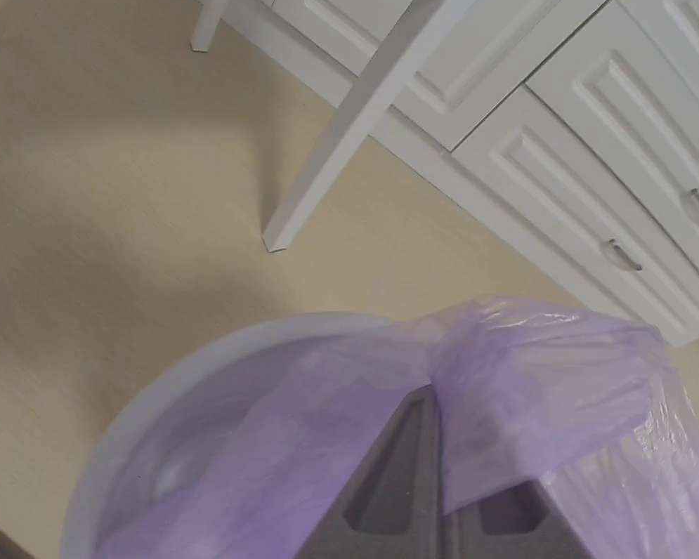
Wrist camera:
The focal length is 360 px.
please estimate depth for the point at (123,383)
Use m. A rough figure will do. 0.32 m
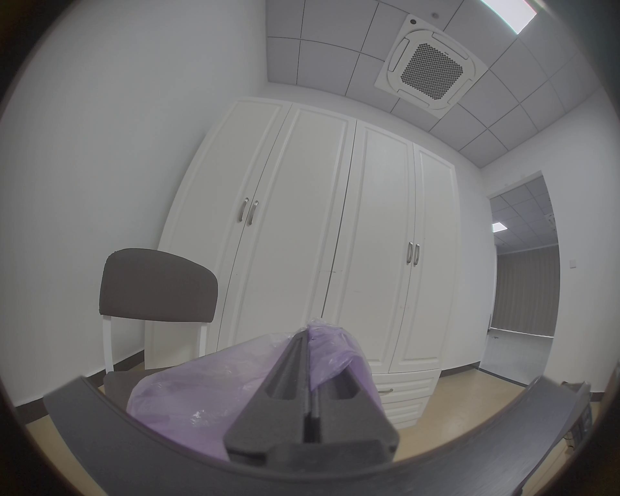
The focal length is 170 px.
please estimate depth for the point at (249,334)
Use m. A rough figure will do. 0.61 m
